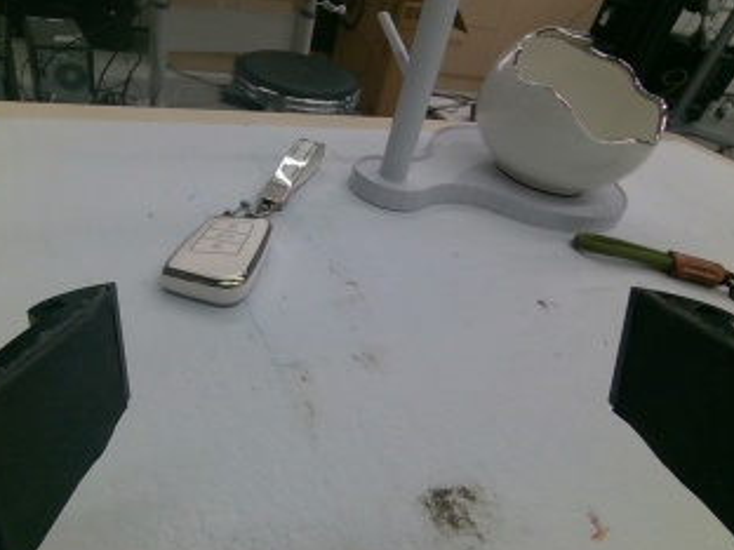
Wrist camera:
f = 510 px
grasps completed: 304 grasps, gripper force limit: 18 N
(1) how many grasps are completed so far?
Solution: 304 grasps
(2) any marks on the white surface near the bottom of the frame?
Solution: dark speckled smudge
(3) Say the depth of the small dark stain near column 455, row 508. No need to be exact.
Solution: The depth is 19 cm.
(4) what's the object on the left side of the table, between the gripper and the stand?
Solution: It's a car key fob with a short strap attached.
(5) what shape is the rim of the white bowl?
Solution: The rim is wavy and uneven, like a cracked eggshell.
